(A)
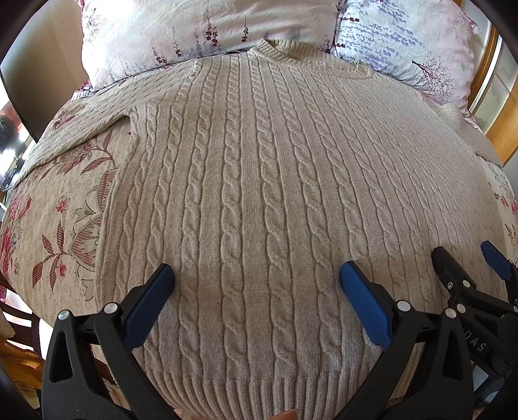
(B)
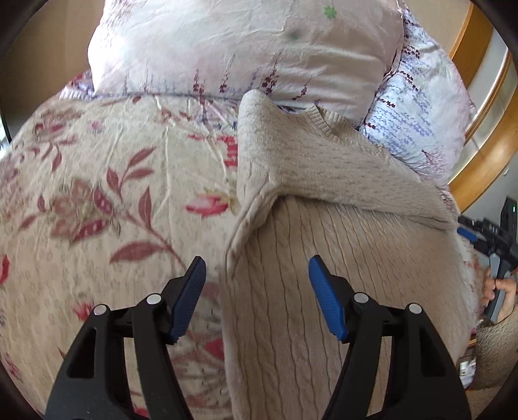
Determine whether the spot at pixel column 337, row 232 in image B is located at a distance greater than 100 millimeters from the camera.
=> yes
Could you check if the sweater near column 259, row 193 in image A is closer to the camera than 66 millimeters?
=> no
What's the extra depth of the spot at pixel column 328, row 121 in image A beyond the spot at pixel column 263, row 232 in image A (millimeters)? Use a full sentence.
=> The depth of the spot at pixel column 328, row 121 in image A exceeds that of the spot at pixel column 263, row 232 in image A by 52 millimeters.
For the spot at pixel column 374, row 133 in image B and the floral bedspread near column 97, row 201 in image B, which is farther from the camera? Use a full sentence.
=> Of the pair the spot at pixel column 374, row 133 in image B and the floral bedspread near column 97, row 201 in image B, the one farther out is the spot at pixel column 374, row 133 in image B.
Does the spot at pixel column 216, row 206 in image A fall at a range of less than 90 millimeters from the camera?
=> no
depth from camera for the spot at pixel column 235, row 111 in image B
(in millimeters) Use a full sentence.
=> The spot at pixel column 235, row 111 in image B is at a depth of 248 millimeters.
